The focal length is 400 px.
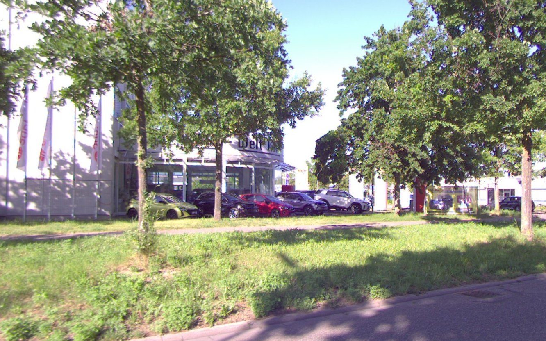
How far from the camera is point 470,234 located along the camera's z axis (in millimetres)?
13083

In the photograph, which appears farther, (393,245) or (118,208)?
(118,208)

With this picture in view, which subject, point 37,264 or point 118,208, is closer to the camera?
point 37,264

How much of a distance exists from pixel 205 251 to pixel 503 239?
8943mm

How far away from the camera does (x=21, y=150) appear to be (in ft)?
61.2

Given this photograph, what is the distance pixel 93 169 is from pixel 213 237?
11.7 metres

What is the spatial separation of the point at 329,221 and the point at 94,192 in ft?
43.4

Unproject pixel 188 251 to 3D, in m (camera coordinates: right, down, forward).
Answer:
(-1.93, 1.81, 9.47)

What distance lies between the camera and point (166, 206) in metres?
21.8

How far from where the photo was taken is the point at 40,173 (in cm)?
2252

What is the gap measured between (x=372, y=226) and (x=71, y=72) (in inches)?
485

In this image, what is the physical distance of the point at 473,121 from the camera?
42.7 ft

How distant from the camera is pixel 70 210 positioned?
22.8m

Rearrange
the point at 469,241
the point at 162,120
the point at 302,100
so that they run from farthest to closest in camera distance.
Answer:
the point at 302,100 > the point at 162,120 > the point at 469,241

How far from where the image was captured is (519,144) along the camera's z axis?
12.6 m

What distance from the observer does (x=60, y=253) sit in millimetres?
8995

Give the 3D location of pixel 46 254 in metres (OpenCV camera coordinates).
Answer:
(-4.85, 1.74, 9.02)

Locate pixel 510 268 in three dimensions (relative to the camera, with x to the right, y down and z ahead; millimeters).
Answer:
(4701, 1857, 7630)

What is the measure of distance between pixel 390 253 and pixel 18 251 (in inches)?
323

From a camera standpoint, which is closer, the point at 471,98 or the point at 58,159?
the point at 471,98

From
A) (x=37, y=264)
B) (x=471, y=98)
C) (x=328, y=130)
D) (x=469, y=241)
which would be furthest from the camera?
(x=328, y=130)

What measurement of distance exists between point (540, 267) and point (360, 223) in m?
10.4

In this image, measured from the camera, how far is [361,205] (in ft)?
102
